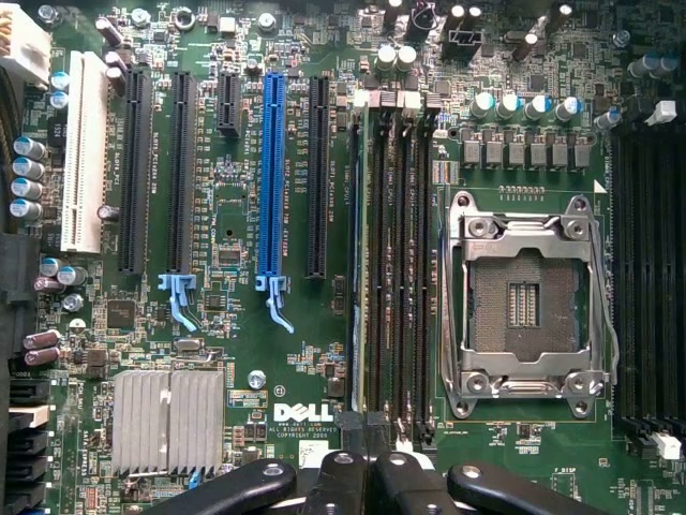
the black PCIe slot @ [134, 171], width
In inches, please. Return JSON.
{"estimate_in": 0.5}
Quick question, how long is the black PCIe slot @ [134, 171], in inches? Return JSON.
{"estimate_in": 3.5}
